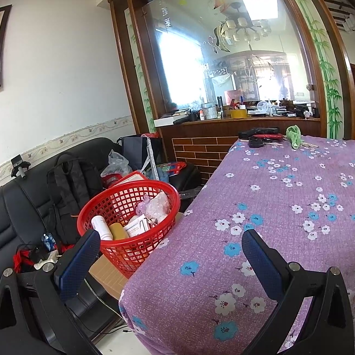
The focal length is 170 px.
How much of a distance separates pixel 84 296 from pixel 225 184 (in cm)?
68.2

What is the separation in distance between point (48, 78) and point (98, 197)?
1329 millimetres

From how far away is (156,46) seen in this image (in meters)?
1.183

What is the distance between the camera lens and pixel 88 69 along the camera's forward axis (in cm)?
117.5

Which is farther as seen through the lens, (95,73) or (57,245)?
(95,73)

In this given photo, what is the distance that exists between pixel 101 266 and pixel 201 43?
1.471 m

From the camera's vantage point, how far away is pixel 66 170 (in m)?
0.737

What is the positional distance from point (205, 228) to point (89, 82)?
1.619 meters

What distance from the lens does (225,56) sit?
0.945 metres

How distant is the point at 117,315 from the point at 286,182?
798mm

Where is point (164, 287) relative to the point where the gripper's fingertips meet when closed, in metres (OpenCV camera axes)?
(-0.010, 0.093, 0.040)

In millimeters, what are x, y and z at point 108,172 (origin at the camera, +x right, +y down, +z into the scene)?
(-462, -32, 1068)

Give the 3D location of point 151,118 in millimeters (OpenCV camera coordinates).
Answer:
(-241, -556, 1514)

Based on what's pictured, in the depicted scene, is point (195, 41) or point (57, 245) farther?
point (195, 41)

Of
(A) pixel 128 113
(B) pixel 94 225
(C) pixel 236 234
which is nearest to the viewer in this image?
(C) pixel 236 234

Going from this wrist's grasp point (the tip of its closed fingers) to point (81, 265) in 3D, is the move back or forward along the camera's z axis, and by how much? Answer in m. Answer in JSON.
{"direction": "back", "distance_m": 0.058}

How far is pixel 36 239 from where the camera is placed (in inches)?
26.48

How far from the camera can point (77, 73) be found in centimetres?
109.9

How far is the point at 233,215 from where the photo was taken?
27.8 cm

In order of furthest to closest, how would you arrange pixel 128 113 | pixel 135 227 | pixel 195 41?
1. pixel 128 113
2. pixel 195 41
3. pixel 135 227

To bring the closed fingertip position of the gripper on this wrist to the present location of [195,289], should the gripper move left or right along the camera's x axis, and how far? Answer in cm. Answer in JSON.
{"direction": "right", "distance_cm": 2.7}

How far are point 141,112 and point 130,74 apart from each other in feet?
1.305

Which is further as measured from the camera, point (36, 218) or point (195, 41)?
point (195, 41)

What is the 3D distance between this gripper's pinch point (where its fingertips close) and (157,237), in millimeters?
139

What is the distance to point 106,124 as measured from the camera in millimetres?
1454

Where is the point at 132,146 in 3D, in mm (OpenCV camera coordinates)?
(-331, -227, 1192)

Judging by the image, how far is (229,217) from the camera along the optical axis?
0.904ft
